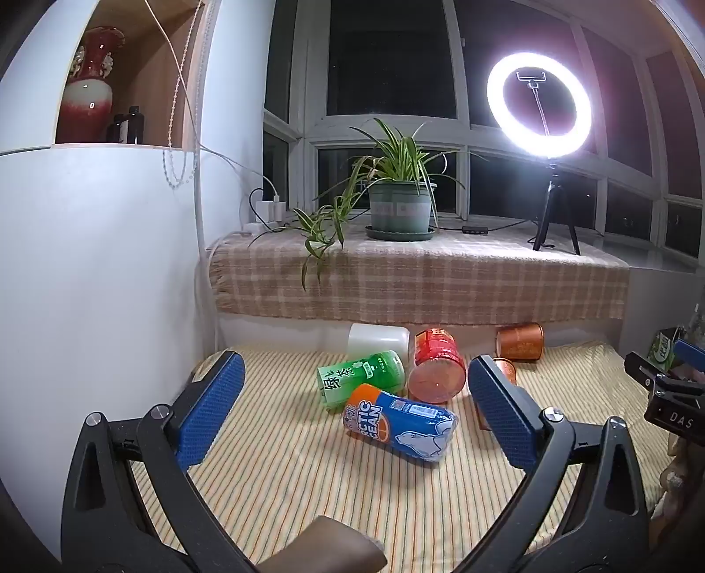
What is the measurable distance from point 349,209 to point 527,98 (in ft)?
1.632

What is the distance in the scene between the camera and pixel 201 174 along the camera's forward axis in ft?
1.447

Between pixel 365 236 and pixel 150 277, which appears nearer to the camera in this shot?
pixel 150 277

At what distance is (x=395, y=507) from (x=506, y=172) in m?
1.323

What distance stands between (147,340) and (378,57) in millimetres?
1380

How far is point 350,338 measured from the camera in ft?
1.418

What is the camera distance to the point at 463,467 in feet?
0.791

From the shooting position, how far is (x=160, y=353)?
356mm

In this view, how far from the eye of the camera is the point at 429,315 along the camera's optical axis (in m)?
0.465

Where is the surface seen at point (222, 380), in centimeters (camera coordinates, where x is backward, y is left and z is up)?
(-8.9, 4.9, -3.8)

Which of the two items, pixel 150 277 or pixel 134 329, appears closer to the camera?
pixel 134 329

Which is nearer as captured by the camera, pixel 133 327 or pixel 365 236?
pixel 133 327

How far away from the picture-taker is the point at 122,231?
0.885ft

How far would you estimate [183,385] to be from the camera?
1.336 feet

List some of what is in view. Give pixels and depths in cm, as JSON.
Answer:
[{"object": "blue-and-orange printed cup", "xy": [399, 421], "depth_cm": 26.2}]

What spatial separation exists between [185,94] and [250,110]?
0.875 feet

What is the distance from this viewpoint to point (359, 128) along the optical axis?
105.8 centimetres

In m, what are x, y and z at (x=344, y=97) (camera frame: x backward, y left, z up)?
(-1.040, 0.038, 0.837)
